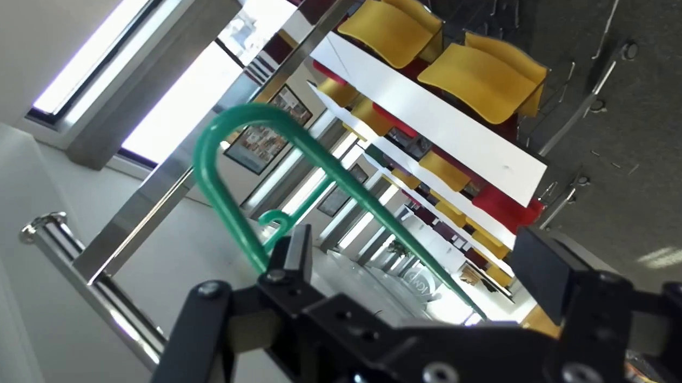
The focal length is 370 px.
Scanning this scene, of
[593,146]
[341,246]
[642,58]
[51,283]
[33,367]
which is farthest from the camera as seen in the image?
[341,246]

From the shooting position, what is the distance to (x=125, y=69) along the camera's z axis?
135.06 inches

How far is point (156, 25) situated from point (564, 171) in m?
3.88

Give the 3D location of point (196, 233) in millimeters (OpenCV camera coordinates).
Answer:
(-1594, 464, 4075)

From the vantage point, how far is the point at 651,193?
2.54 m

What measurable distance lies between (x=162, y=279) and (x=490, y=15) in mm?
2941

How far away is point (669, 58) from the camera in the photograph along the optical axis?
165.4cm

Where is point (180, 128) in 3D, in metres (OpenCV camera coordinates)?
(-1.924, -0.763, 4.420)

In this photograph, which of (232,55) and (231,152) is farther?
(231,152)

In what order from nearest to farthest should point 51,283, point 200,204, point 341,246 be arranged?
point 51,283 → point 200,204 → point 341,246

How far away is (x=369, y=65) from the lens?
2.26 m

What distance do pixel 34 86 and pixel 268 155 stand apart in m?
2.85

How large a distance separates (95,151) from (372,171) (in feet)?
14.16

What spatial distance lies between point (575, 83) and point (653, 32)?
0.60 m

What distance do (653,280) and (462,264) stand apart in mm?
2979

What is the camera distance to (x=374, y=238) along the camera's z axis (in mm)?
6554

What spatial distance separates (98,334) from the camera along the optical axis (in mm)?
1445

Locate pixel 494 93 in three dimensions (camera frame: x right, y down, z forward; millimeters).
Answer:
(668, -429, 1616)

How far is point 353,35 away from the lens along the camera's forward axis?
6.430 feet

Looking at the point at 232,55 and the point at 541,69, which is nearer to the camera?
the point at 541,69

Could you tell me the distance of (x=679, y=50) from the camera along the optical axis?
1.59m

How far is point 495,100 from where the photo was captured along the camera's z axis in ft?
5.26
